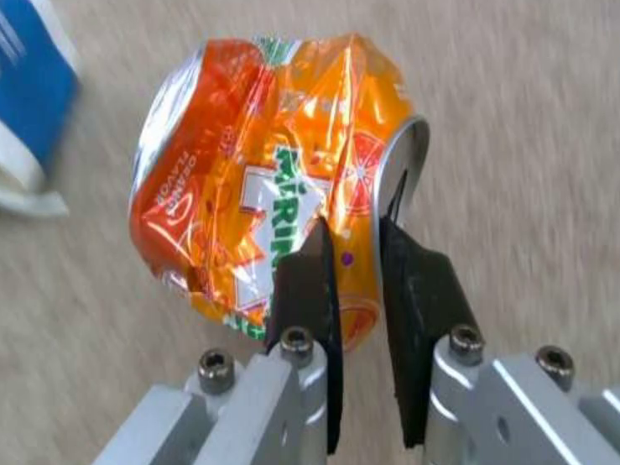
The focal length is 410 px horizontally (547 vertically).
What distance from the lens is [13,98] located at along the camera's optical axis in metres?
0.271

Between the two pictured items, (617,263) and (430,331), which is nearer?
(430,331)

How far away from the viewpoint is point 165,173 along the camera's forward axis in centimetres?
15.1

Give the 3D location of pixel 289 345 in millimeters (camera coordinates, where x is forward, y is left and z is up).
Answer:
(83, 4, -17)

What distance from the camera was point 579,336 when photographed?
0.617ft

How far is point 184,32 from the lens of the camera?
1.230 ft

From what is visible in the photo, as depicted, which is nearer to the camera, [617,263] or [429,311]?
[429,311]

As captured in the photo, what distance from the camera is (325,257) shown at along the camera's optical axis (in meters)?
0.111

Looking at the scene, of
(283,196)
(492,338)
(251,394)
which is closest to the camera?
(251,394)

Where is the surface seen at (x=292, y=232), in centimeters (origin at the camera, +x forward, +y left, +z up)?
(13.7, 0.6, 0.0)

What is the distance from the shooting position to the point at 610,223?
0.732ft

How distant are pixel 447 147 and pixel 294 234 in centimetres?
16.6

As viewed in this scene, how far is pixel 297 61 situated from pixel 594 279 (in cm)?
17.3

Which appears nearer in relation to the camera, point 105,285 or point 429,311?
point 429,311

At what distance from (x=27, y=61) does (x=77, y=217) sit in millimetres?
101

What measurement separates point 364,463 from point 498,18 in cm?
31.1

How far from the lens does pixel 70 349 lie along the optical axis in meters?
0.208

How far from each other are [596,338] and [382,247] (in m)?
0.132

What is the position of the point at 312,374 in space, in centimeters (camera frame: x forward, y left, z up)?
(8.0, -0.1, -2.1)

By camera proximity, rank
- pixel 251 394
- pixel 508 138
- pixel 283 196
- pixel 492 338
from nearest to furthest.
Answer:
1. pixel 251 394
2. pixel 283 196
3. pixel 492 338
4. pixel 508 138

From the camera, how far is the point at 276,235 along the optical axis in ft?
0.457

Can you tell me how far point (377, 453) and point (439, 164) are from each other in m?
0.147

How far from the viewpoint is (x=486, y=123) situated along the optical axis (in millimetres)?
276
